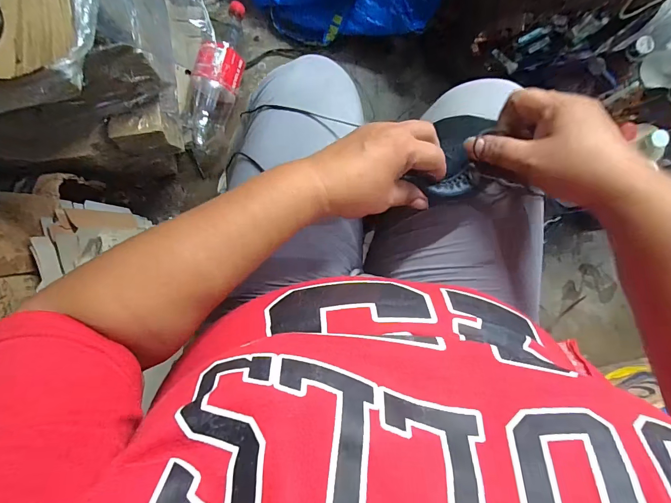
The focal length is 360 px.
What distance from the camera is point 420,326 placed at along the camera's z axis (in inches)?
8.80

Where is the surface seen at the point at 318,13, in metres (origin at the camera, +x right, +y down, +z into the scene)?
(-0.035, -0.450, 0.700)

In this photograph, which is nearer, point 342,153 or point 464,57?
point 342,153

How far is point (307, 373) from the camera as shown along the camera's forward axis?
0.509 ft

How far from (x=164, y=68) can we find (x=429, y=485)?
0.624m

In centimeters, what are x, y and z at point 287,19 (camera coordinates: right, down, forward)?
(-9.9, -46.4, 73.3)

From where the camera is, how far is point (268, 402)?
14.2 cm

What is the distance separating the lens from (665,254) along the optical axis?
0.818 ft

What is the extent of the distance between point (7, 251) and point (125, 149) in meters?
0.228

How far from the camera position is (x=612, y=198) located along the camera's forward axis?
0.261m

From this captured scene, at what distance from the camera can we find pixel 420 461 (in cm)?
13.9

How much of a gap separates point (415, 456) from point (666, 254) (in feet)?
0.746

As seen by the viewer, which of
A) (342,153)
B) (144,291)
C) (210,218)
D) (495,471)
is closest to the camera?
(495,471)

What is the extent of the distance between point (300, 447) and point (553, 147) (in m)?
0.271

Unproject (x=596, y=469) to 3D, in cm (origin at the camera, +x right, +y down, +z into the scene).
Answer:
(9.9, 8.3, 13.9)

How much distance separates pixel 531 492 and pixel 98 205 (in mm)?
699

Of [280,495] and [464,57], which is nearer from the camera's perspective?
[280,495]

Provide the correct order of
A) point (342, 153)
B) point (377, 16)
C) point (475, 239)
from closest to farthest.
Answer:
point (342, 153) < point (475, 239) < point (377, 16)

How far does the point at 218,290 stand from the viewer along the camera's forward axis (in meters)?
0.249

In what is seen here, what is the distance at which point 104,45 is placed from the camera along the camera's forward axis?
16.65 inches

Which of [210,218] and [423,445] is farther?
[210,218]

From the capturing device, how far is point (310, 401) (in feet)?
0.477

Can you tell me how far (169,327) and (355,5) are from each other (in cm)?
70.1
